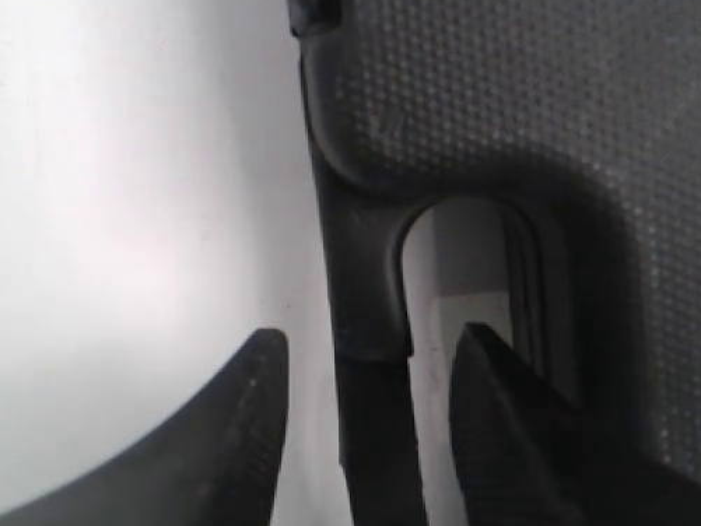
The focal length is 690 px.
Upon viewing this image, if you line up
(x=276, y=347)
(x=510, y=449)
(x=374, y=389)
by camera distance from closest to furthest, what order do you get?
(x=510, y=449)
(x=276, y=347)
(x=374, y=389)

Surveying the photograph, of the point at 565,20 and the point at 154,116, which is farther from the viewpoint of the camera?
the point at 154,116

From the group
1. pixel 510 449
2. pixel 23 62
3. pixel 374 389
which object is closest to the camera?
pixel 510 449

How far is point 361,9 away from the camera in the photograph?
0.319ft

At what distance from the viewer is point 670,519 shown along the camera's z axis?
63mm

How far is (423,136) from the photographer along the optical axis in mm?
101

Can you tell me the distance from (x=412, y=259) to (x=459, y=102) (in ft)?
0.218

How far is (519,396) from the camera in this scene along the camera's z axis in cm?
9.2

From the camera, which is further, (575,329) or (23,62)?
(23,62)

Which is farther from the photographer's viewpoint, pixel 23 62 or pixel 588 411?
pixel 23 62

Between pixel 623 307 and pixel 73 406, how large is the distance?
0.126 m

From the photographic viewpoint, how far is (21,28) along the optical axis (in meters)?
0.151

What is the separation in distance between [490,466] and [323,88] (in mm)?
59

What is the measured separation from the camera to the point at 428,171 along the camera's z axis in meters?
0.103

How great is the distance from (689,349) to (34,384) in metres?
0.140

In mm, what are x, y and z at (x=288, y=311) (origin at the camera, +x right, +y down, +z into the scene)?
(-15, 11, 164)

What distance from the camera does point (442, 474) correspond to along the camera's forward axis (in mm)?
172

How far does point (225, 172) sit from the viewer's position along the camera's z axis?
158 millimetres

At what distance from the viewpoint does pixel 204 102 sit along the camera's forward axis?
0.507 feet

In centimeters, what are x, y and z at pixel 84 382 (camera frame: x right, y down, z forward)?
(-6.2, 2.8, 16.6)

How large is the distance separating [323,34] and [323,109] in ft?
0.036

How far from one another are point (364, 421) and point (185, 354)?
55 mm

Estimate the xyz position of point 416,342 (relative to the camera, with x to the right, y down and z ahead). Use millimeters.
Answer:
(16, 19, 166)
